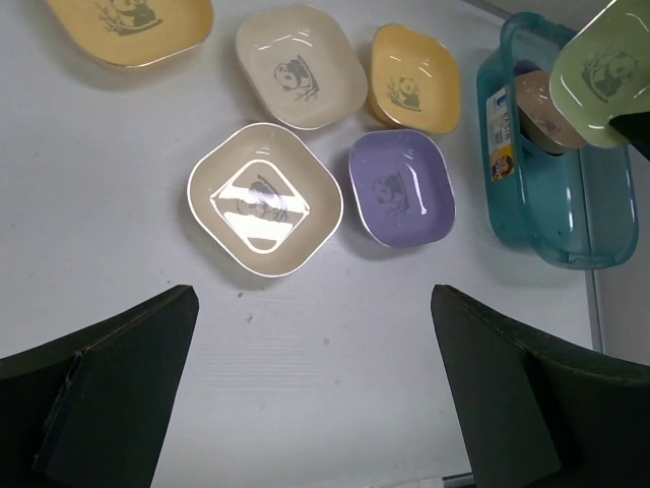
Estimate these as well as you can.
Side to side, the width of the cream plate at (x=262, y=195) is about 14.5 cm.
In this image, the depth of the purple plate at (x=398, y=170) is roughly 51.7 cm.
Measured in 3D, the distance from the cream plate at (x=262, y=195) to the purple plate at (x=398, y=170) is 18.9 cm.
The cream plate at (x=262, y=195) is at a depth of 43.3 cm.
